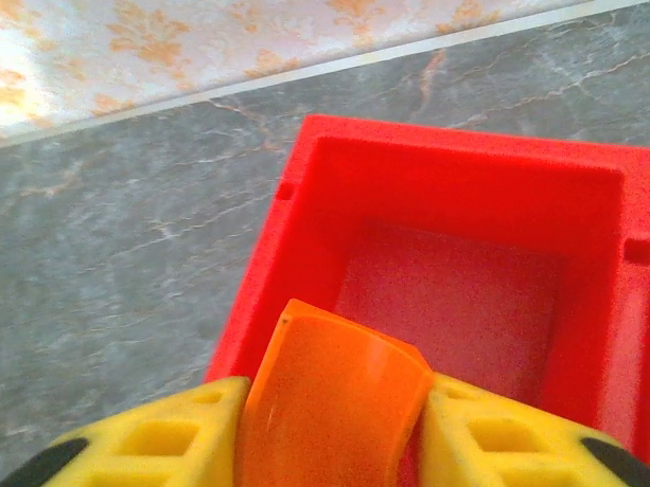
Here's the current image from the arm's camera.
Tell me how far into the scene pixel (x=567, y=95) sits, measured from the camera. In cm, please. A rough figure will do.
22 cm

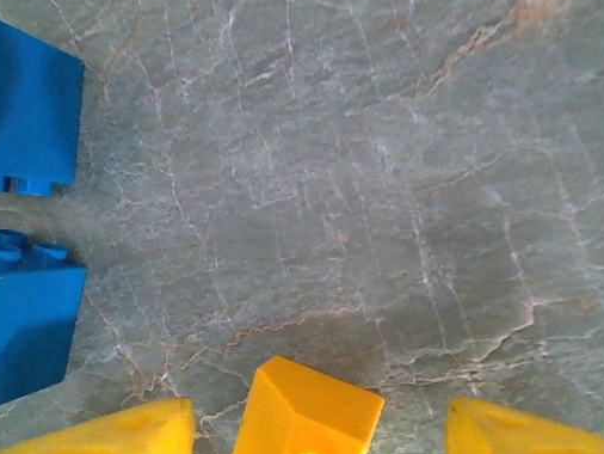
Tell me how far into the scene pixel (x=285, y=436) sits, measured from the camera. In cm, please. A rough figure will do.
10 cm

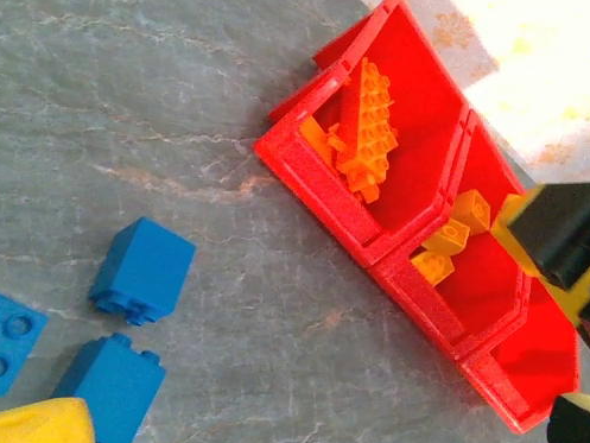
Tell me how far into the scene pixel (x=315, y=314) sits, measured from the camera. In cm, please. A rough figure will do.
33 cm

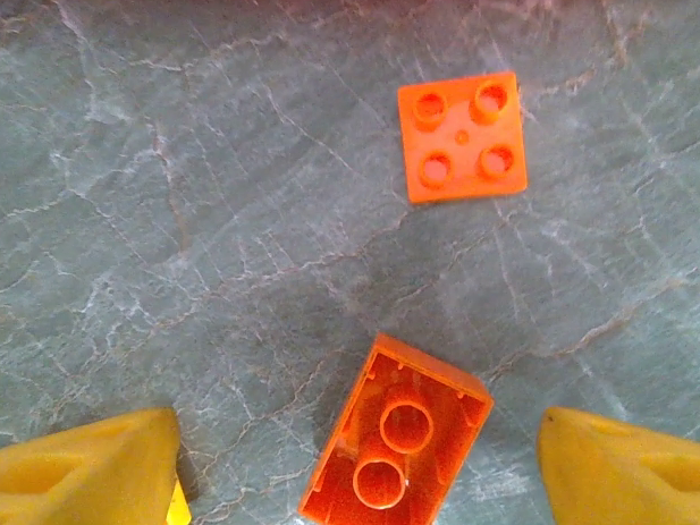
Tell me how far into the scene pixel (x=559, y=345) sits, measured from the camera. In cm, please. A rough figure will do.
13 cm

